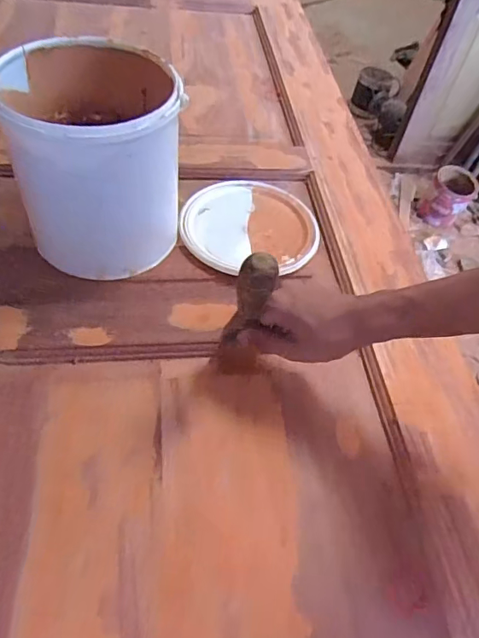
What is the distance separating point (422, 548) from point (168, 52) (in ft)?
3.173

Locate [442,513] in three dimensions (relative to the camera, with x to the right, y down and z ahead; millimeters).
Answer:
(183, 176, 437)

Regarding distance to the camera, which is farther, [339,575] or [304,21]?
[304,21]

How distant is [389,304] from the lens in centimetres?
41.5

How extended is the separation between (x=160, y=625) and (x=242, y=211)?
1.588 ft

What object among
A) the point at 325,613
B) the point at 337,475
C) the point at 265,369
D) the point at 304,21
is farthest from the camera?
the point at 304,21

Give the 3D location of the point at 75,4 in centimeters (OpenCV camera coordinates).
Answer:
(-33.8, -64.8, 102.7)

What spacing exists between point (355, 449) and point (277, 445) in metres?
0.076

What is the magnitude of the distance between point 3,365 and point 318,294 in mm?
320

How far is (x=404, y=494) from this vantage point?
0.451 m

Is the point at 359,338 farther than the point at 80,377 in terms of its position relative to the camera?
No

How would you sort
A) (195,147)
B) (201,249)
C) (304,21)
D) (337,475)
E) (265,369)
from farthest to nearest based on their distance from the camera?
(304,21)
(195,147)
(201,249)
(265,369)
(337,475)

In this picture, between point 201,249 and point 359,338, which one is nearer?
point 359,338

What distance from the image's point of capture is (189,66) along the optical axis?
939mm

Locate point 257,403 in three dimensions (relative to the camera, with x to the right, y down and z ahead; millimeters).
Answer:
(18, 86, 495)

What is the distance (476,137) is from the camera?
2.253 meters

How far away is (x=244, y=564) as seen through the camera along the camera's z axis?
40.7cm

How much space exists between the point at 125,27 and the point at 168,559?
3.329ft

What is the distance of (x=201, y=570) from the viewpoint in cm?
40.0

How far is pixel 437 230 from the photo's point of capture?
6.897ft

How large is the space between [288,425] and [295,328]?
0.109 meters

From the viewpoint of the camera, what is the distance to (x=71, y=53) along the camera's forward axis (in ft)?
1.712

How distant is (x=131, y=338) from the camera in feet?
1.691
